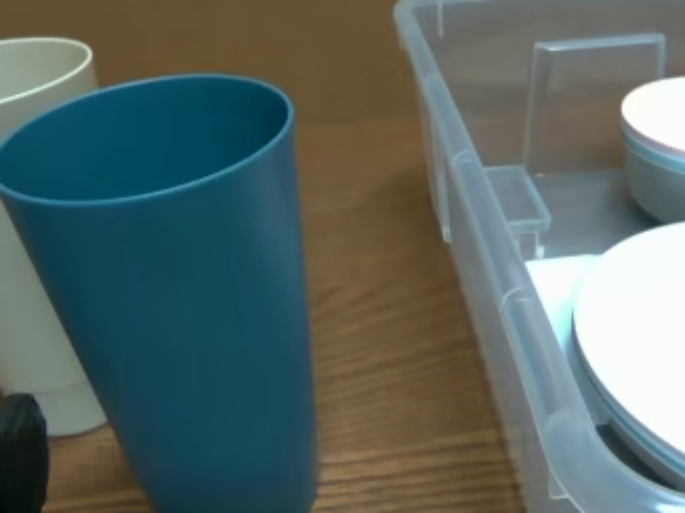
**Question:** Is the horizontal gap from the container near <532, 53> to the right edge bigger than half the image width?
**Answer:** no

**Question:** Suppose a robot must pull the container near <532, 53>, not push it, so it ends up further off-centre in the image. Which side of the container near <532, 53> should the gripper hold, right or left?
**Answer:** right

